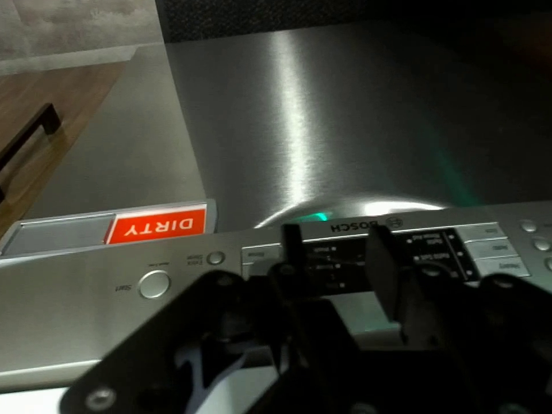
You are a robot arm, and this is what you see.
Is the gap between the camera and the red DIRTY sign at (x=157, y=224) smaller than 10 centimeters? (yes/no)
no
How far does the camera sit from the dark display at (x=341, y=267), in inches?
Depth: 11.1 inches.
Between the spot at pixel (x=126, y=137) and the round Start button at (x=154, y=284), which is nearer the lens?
the round Start button at (x=154, y=284)
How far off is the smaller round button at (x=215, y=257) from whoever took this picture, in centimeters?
29.3 centimeters.
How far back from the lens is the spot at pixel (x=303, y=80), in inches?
Approximately 24.3 inches.
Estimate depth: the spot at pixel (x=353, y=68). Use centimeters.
The spot at pixel (x=353, y=68) sits about 64.2 centimeters away.
